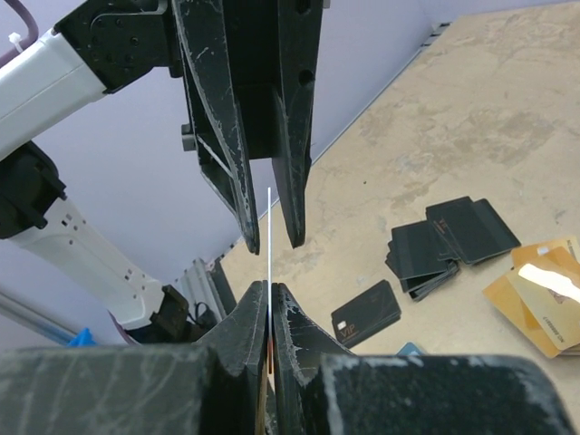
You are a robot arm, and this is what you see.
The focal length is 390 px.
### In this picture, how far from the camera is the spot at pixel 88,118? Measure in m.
That's 0.699 meters.

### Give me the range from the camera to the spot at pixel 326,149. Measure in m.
0.862 meters.

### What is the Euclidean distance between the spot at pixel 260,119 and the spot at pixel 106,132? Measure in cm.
Estimated: 61.4 centimeters.

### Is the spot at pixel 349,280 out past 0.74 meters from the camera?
No.

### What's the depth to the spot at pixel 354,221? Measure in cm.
The camera is 61.1 centimeters from the spot at pixel 354,221.

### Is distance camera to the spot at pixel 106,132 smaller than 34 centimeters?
No.

